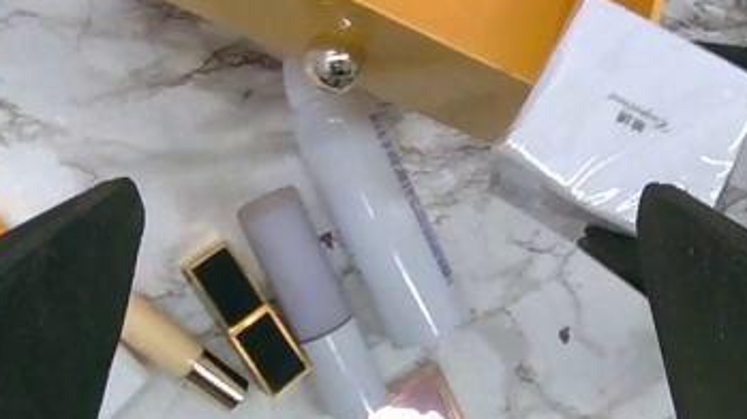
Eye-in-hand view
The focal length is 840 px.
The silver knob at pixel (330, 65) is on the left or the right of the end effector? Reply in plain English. Left.
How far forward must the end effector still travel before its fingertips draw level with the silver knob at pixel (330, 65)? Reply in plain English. The silver knob at pixel (330, 65) is 12.2 cm ahead.
